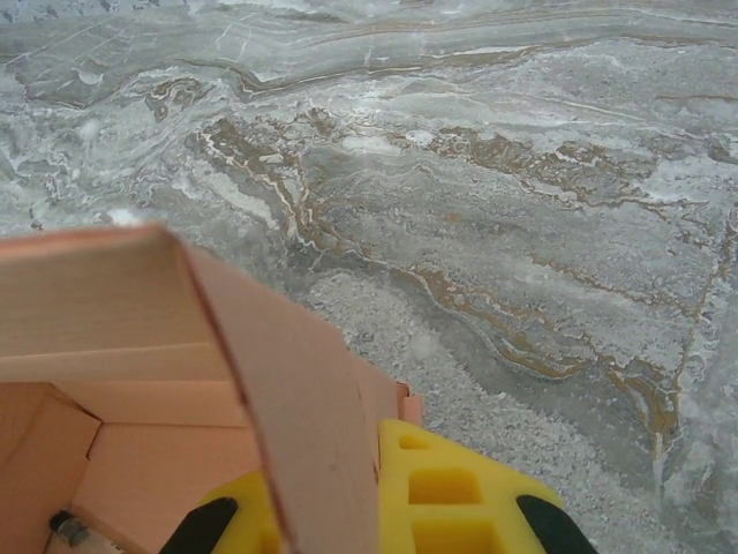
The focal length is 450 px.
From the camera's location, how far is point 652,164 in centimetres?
23.8

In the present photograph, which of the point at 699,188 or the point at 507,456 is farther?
the point at 699,188

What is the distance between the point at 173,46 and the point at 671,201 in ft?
1.267

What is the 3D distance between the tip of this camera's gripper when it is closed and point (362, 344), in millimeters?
117

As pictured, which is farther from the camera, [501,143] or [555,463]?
[501,143]

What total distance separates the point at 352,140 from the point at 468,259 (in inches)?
4.48

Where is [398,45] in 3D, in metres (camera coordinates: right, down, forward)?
(0.020, -0.170, 0.328)

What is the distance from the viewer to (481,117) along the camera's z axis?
27.6 cm

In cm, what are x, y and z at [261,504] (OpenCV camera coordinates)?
(-1.5, 3.2, 6.3)

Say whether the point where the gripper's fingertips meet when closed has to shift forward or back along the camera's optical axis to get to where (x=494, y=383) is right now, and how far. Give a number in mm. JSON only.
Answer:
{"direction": "forward", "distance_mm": 98}

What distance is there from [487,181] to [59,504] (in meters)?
0.249

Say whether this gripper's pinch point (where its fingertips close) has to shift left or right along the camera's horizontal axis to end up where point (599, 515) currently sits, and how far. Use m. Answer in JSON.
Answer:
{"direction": "right", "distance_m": 0.082}

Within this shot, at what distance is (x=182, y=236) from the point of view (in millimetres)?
263

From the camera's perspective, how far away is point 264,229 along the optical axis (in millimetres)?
256

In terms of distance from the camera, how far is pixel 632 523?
15.8 cm

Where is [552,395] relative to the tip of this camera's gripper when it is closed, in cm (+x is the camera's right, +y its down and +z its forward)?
(7.4, 1.3, 9.2)

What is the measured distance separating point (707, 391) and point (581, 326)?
0.169ft

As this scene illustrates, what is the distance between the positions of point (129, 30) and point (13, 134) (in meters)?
0.140

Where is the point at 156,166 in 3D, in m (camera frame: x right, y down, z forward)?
(-0.143, -0.074, 0.299)

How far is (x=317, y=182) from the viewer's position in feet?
0.880

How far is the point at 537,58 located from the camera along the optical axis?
297mm

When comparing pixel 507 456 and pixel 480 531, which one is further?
pixel 507 456

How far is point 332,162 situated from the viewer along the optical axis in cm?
27.6

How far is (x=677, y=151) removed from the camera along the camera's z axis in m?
0.240

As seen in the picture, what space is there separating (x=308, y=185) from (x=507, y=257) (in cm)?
12.3

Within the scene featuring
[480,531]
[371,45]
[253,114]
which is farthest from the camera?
[371,45]

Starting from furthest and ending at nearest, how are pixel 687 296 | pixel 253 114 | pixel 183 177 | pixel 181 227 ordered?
pixel 253 114 → pixel 183 177 → pixel 181 227 → pixel 687 296
